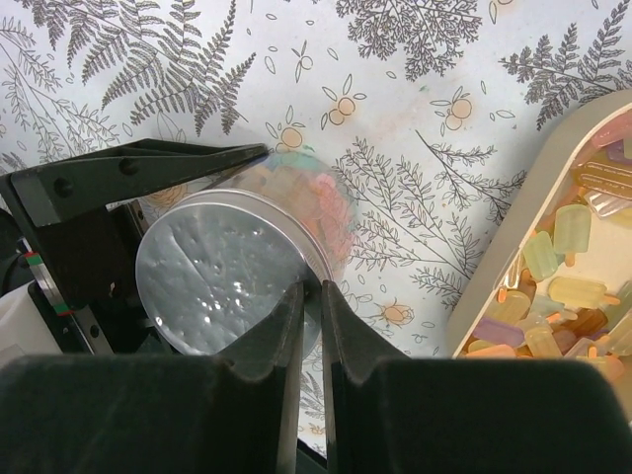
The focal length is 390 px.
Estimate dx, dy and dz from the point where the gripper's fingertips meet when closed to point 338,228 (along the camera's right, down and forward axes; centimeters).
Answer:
(1.3, -2.6, 6.3)

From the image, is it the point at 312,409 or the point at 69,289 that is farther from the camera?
the point at 312,409

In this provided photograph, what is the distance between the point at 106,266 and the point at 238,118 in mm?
111

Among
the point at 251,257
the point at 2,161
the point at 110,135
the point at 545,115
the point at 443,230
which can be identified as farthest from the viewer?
the point at 2,161

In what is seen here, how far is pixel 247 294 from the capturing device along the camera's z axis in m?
0.157

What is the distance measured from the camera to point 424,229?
0.234 meters

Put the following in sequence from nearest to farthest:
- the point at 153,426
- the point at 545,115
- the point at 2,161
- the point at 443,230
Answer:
the point at 153,426 → the point at 545,115 → the point at 443,230 → the point at 2,161

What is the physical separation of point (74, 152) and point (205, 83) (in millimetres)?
114

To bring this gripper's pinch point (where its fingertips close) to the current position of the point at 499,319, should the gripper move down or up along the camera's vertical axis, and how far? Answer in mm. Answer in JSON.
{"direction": "down", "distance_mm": 26}

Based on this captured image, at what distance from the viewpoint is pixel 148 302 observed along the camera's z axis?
0.169 metres

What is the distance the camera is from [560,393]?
33 mm

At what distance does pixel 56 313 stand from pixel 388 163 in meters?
0.181

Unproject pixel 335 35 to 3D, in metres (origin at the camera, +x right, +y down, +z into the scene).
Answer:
(0.010, -0.108, 0.202)

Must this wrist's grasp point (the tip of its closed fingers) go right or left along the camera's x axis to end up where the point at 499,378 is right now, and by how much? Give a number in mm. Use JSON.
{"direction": "right", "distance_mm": 17}

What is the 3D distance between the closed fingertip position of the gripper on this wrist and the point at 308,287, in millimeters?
2

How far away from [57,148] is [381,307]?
25.0 cm

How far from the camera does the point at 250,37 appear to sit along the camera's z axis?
21.1 cm

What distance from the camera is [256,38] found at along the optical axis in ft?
0.692

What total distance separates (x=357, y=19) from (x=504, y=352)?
20.4 cm

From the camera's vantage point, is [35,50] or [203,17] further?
[35,50]

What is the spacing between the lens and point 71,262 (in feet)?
0.548

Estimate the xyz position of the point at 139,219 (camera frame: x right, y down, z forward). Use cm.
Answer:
(-11.0, -1.3, 24.0)

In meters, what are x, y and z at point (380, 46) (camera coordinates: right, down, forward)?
(0.033, -0.101, 0.200)

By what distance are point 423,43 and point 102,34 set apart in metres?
0.186

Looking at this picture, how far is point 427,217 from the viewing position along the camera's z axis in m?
0.231

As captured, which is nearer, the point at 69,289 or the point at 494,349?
the point at 69,289

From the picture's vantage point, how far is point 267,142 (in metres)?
0.233
